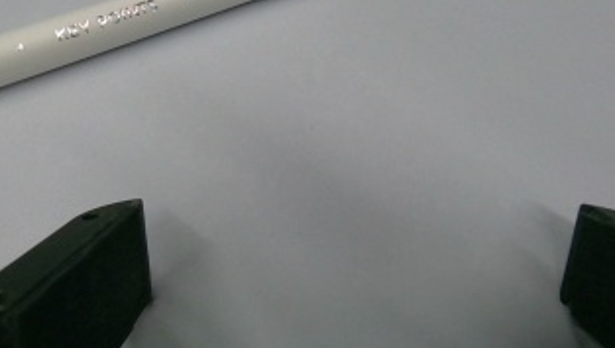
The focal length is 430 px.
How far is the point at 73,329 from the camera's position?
5.9 cm

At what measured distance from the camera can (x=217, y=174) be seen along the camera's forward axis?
10.9 centimetres

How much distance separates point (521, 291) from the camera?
0.095m

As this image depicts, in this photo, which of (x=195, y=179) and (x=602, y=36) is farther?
(x=602, y=36)

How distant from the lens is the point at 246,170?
109 mm

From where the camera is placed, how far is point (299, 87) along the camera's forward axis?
0.121 metres

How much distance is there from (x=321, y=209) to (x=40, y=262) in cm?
6.1

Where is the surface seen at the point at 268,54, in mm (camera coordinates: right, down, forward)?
(-12, -35, 127)

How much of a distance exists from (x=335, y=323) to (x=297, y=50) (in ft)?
0.257

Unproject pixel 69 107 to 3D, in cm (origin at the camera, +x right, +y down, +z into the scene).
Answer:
(-6.6, -1.8, 11.9)

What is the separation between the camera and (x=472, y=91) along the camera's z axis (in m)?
0.120

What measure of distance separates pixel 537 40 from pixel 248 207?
0.100m

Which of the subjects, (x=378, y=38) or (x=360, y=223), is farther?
(x=378, y=38)

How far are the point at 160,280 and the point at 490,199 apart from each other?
3.19 inches

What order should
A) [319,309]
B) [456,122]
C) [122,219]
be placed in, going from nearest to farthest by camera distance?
[122,219] → [319,309] → [456,122]

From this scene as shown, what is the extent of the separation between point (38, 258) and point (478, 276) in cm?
8.6

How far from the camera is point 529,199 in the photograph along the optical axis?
0.344 feet

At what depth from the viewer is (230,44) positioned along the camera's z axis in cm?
12.9

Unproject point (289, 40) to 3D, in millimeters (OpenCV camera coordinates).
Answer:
(-5, -40, 129)

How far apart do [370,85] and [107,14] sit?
7.6cm

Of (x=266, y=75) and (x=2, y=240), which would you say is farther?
(x=266, y=75)

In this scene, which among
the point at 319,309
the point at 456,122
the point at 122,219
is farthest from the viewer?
the point at 456,122

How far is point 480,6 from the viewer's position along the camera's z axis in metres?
0.135
